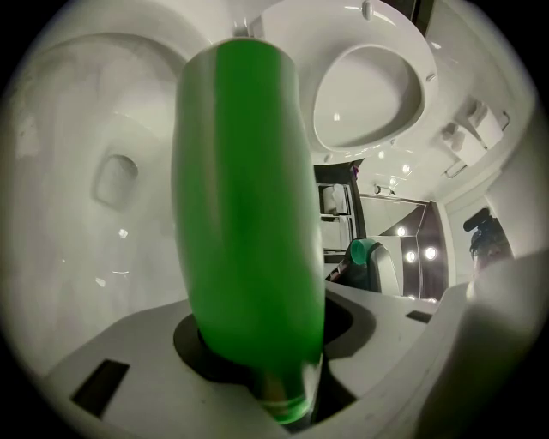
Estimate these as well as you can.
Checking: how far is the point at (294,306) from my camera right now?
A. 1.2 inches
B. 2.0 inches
B

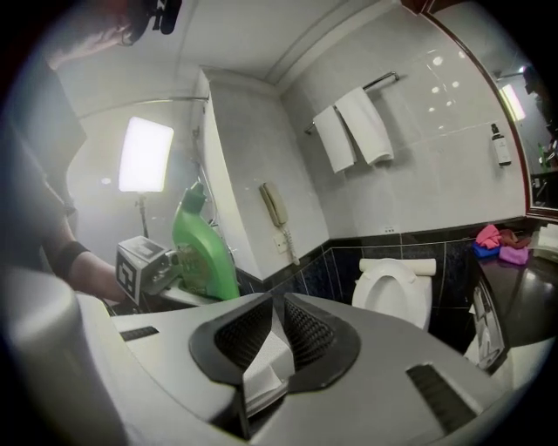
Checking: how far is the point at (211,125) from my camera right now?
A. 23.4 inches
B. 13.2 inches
A

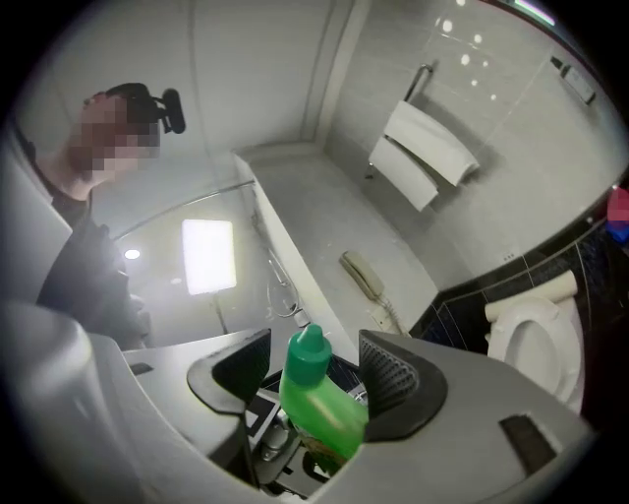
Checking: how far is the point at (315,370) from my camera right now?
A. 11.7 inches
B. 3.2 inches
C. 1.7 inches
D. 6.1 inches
B

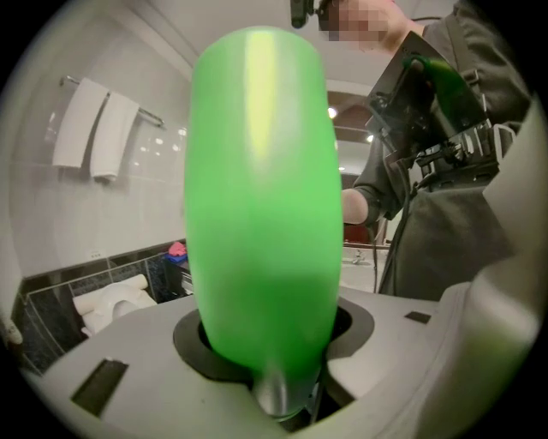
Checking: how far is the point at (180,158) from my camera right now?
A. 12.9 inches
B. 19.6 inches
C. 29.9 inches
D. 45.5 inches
C

